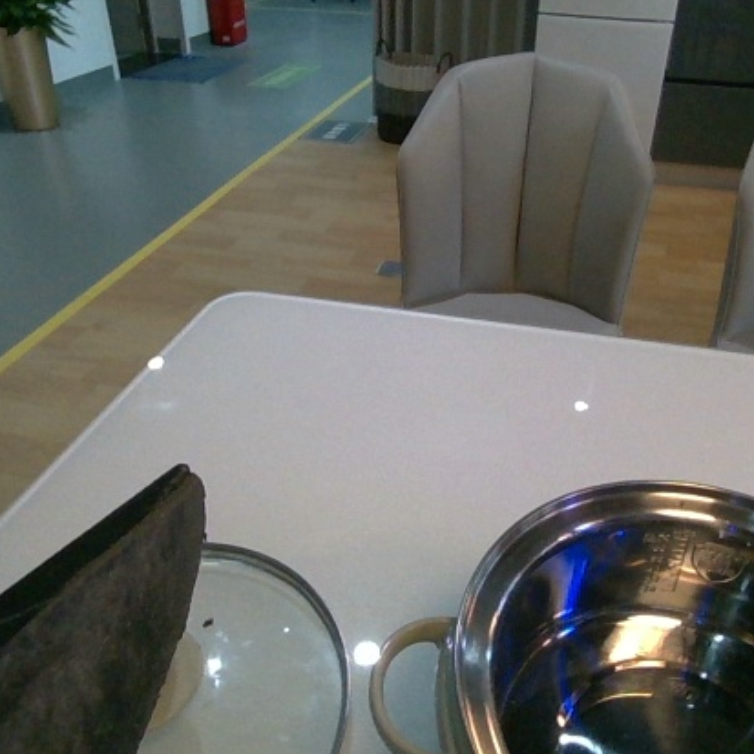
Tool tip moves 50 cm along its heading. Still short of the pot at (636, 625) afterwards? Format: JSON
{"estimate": false}

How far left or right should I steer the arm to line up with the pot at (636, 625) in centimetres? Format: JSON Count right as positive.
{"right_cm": 10.5}

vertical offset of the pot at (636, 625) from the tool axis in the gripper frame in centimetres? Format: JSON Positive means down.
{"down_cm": 27.1}

